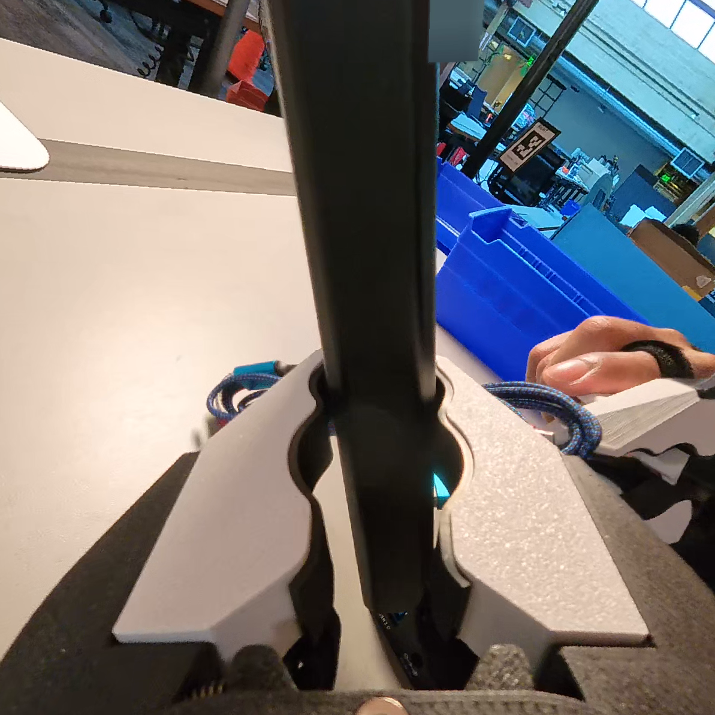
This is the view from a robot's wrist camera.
Out of the point at (244, 66) and the point at (647, 585), which one is the farther away?
=> The point at (244, 66) is more distant.
What's the distance to the point at (328, 131) from the camera position?
=> About 0.076 m.
What depth would a depth sensor at the camera report for the point at (77, 306)?
=> I'd estimate 0.260 m.
Which is nearer to us in this shot, the point at (105, 259) or the point at (415, 6)?
=> Should be the point at (415, 6).
what is distance of the point at (210, 648) to the camera
=> Approximately 0.060 m.
Using depth, how far is the point at (77, 306) from the point at (415, 6)?
=> Roughly 0.244 m in a straight line.
